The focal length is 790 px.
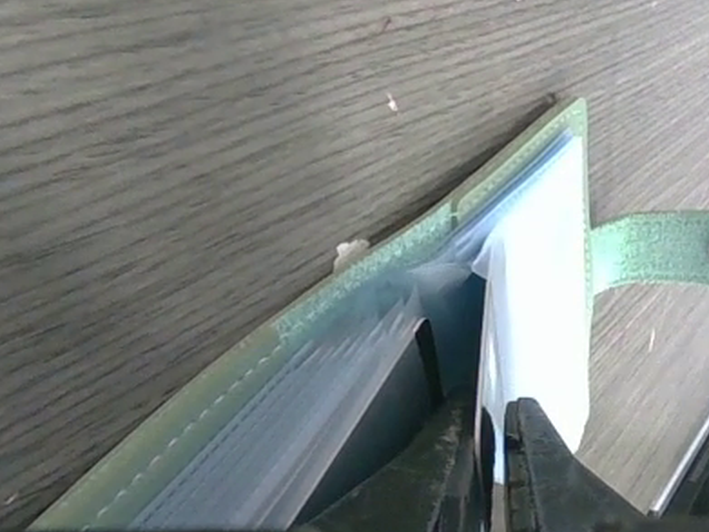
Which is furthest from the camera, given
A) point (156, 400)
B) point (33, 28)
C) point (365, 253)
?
point (365, 253)

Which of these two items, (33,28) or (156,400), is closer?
(33,28)

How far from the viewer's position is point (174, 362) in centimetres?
10.9

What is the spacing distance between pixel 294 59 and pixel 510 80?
0.062m

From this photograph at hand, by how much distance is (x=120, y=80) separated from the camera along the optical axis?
9.6cm

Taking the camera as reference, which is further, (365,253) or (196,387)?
(365,253)

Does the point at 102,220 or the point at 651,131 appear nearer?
the point at 102,220

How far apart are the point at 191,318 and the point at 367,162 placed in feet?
0.131

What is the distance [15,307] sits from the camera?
0.299 feet

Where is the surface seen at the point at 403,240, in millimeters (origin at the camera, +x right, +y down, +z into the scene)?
(9, -4, 138)

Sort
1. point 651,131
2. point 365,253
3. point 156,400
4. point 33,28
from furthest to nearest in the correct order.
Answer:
point 651,131 > point 365,253 > point 156,400 > point 33,28

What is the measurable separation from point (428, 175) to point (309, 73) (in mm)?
36

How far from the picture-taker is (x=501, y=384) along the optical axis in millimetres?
160

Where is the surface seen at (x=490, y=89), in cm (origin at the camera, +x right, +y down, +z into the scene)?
(2.7, -3.5, 15.6)

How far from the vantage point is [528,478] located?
0.307 ft

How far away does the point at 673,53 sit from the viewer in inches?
9.21

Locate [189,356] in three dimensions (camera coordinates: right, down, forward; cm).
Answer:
(-2.1, 1.2, 11.0)

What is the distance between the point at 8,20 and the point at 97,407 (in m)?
0.044

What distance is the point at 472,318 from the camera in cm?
14.6

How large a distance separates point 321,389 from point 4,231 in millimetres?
52

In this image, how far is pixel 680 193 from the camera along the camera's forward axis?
0.888ft

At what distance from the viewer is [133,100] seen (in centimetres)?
9.7
